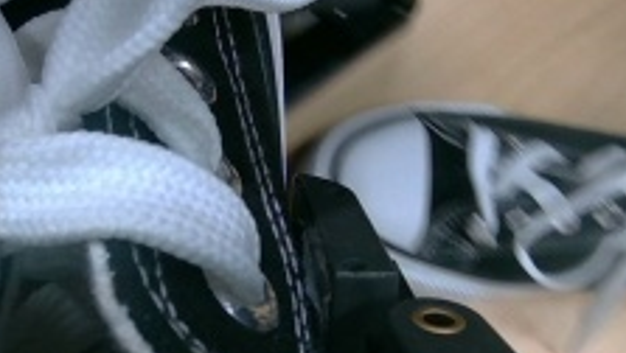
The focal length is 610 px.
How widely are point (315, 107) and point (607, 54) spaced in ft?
0.542

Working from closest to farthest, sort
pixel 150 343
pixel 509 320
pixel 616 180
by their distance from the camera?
1. pixel 150 343
2. pixel 616 180
3. pixel 509 320

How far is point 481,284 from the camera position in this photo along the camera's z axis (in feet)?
0.885

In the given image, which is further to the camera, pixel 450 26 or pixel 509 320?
pixel 450 26

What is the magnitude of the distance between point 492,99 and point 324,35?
9.4cm

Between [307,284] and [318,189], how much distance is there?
2.7cm

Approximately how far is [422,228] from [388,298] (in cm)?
17.7

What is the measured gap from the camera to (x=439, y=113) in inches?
11.20

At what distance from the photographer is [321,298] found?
0.286 ft

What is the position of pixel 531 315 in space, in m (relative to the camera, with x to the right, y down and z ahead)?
(0.103, 0.067, 0.300)

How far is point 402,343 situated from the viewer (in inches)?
2.88

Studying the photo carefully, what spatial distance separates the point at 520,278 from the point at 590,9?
0.595 feet

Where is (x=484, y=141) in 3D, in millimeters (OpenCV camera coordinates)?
(70, -14, 268)

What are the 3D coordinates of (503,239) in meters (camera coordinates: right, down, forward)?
(0.075, 0.026, 0.255)

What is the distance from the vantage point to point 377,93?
32.8 centimetres

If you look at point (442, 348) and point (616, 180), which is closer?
point (442, 348)

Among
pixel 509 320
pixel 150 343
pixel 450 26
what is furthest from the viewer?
pixel 450 26

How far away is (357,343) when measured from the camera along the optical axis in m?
0.085

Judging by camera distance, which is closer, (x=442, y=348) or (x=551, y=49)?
(x=442, y=348)

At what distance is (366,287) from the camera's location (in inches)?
3.33

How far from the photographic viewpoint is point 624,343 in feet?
0.994

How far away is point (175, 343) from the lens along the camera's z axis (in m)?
0.068

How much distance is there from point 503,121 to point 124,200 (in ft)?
0.793
